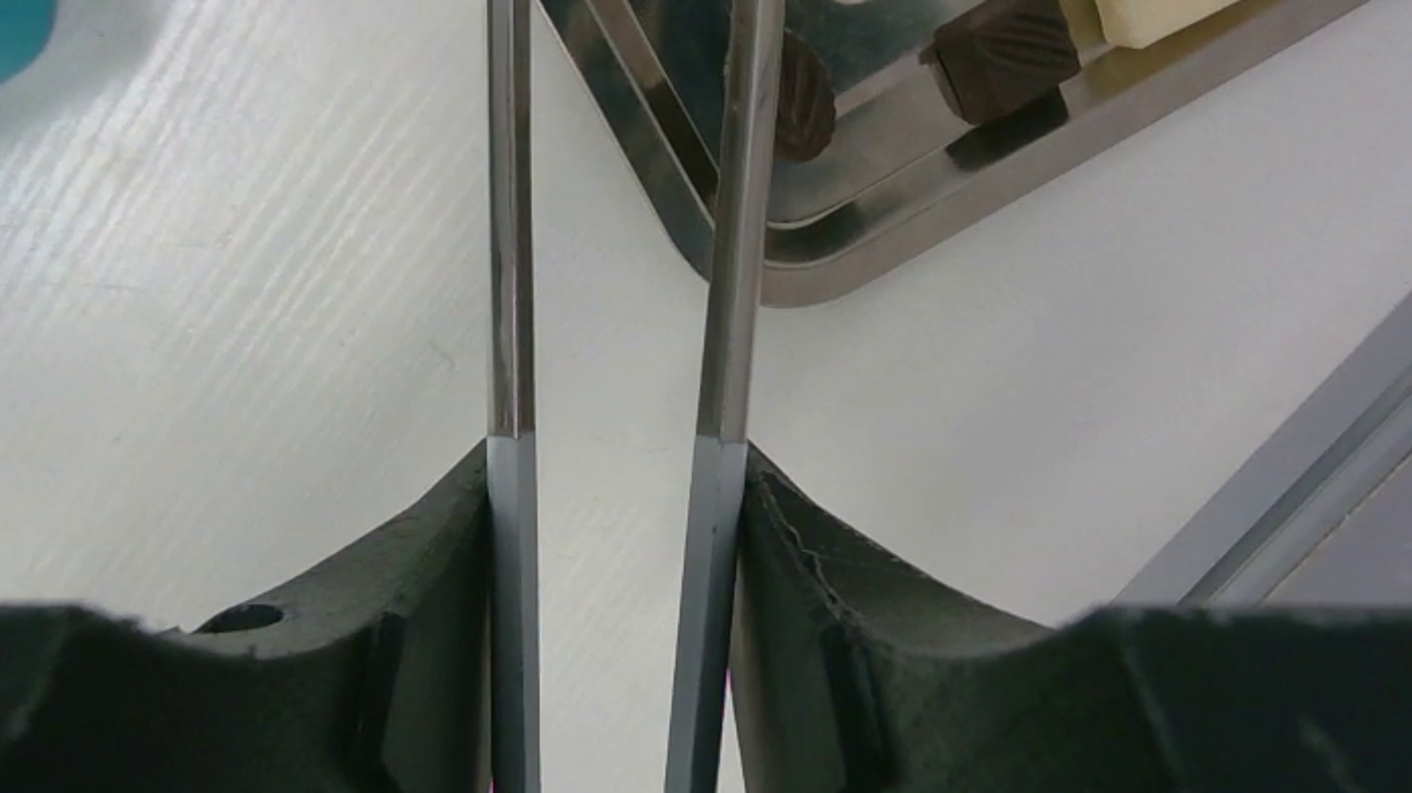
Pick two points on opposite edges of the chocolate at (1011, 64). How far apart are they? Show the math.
True size ≈ 2.7 cm
Edge pixels: (977, 6), (1032, 100)
Apparent size = √((1032 − 977)² + (100 − 6)²) = 109 px
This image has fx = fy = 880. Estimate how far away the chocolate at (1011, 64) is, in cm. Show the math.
Depth = focal length × true size ÷ apparent size = 880 × 2.7 ÷ 109 = 21.8 cm
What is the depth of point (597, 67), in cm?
21.3
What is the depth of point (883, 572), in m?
0.087
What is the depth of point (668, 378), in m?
0.245
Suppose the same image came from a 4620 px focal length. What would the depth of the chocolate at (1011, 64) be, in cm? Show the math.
Depth = focal length × true size ÷ apparent size = 4620 × 2.7 ÷ 109 = 114.4 cm
